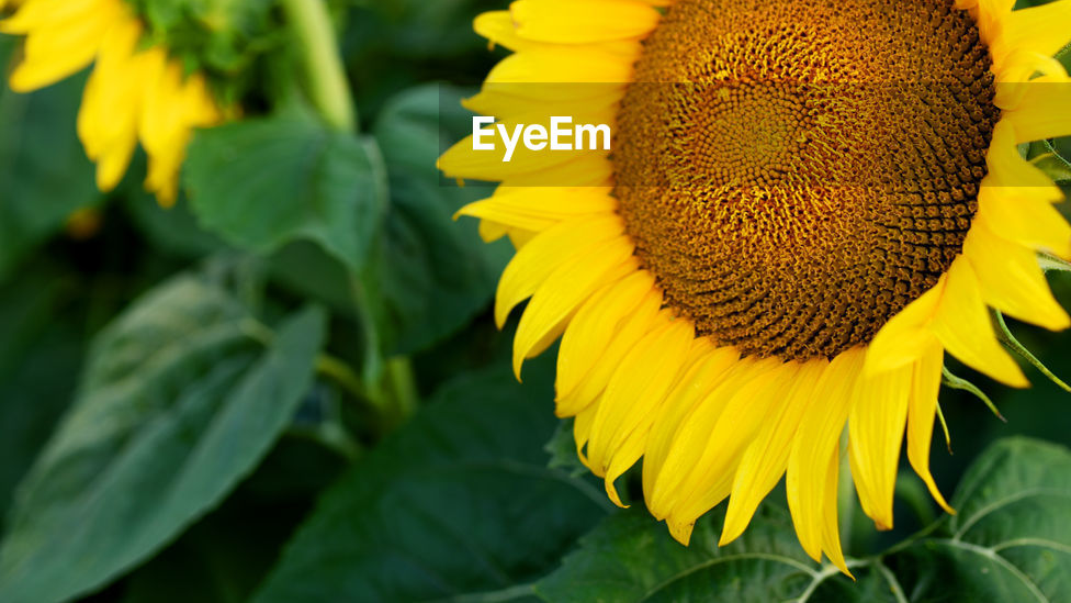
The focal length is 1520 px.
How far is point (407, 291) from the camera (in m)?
0.59
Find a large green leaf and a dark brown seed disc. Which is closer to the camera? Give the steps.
Large green leaf: pixel (427, 226), depth ~ 60.4 cm
Dark brown seed disc: pixel (803, 145), depth ~ 45.9 cm
Comparison: 45.9 < 60.4
Closer to the camera: dark brown seed disc
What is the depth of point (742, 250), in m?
0.46
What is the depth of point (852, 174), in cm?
45.0
